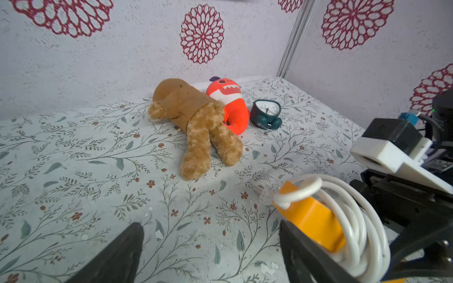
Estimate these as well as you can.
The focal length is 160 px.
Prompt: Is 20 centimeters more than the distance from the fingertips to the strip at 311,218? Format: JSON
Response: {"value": true}

